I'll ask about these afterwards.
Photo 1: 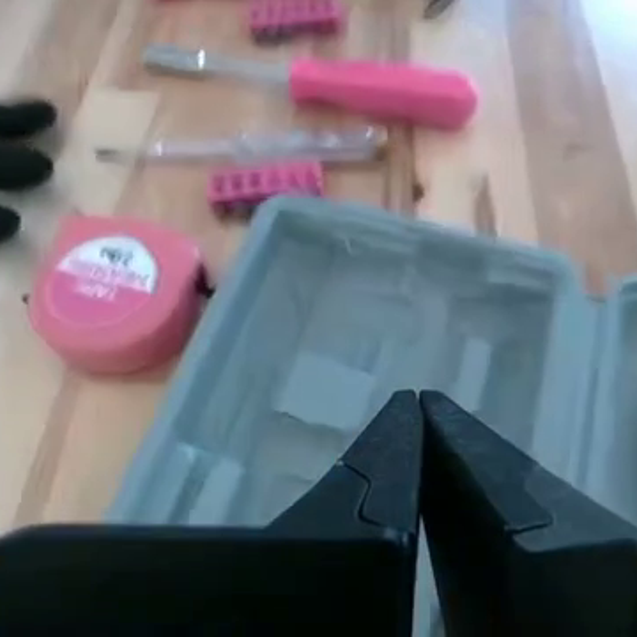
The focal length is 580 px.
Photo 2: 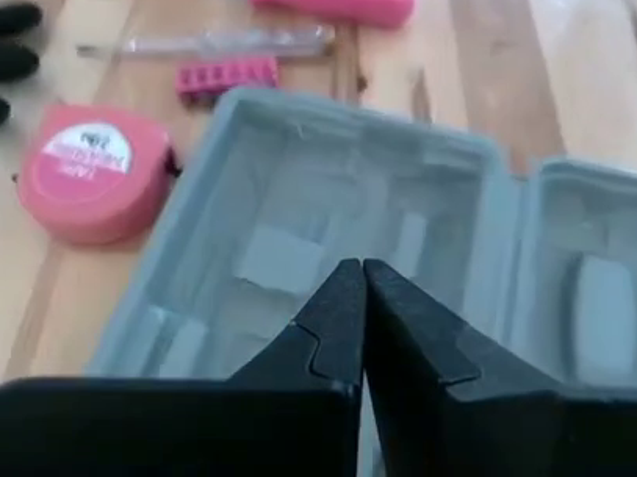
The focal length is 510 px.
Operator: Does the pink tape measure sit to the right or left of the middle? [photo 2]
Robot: left
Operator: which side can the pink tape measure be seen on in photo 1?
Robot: left
